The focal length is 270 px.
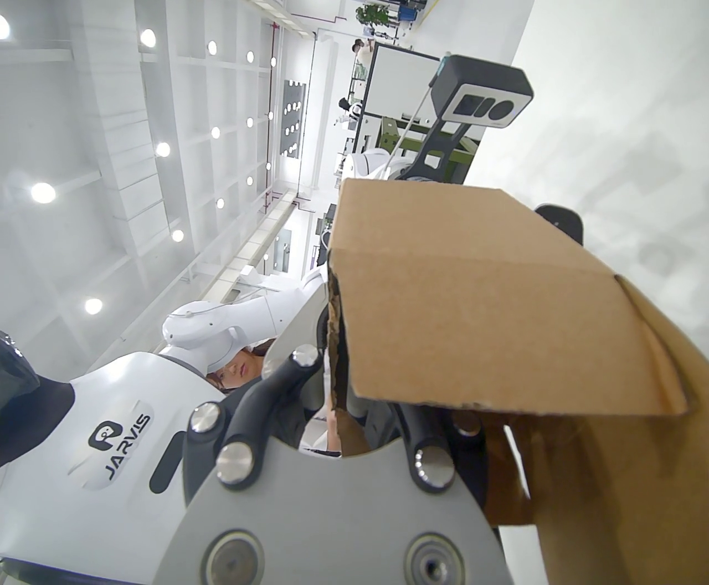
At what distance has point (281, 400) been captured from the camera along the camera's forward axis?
0.074 meters

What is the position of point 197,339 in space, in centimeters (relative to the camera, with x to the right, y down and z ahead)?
(-27.9, 11.5, 46.7)

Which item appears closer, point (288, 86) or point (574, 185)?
point (574, 185)

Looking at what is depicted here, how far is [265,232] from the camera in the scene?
621.1cm

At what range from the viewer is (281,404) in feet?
0.241

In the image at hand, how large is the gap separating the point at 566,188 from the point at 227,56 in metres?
6.320

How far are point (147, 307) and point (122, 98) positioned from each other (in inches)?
126.87

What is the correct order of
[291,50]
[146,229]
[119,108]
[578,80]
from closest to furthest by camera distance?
[578,80], [119,108], [146,229], [291,50]

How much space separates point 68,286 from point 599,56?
17.573 feet

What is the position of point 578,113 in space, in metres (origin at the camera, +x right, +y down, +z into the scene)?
(0.255, -0.183, 0.276)

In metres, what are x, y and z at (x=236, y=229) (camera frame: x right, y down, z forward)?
(-2.628, -1.069, 5.977)

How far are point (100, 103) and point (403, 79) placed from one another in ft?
14.392

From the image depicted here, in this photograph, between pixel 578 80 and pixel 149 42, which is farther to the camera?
pixel 149 42

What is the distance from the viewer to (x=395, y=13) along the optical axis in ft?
12.448

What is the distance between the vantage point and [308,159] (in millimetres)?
5993

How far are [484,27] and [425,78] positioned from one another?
3.668ft

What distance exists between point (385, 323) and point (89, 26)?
5.334 m

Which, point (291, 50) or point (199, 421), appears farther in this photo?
point (291, 50)

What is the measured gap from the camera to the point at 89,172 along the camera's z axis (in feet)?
11.560

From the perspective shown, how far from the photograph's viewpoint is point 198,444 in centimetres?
6.2

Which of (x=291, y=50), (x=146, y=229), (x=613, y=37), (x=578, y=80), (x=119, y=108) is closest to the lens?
(x=613, y=37)

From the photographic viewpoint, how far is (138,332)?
4258mm

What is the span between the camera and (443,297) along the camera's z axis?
0.228ft
